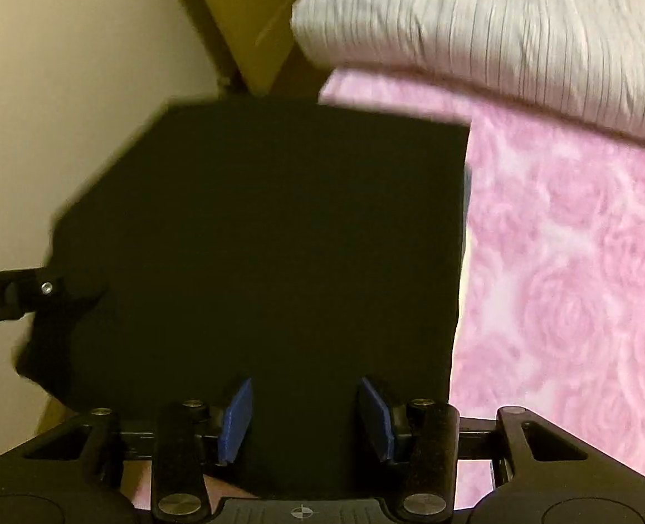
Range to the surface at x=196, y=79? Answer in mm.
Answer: 1351 mm
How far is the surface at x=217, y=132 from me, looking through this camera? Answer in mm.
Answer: 263 mm
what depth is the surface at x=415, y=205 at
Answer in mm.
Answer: 222 mm
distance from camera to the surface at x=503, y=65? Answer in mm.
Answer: 492 mm
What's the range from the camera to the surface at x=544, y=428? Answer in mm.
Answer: 76 mm
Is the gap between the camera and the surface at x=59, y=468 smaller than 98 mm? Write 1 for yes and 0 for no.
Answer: 1
